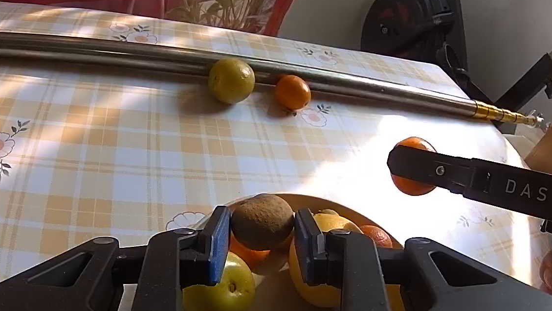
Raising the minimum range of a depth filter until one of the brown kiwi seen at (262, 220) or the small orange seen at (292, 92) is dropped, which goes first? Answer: The brown kiwi.
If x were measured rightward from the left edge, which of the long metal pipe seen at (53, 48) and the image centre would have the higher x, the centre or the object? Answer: The centre.
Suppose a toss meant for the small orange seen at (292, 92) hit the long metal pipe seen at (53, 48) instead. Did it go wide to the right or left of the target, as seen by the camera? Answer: Left.
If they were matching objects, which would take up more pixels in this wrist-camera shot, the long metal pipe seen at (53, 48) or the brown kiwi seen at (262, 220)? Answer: The brown kiwi.
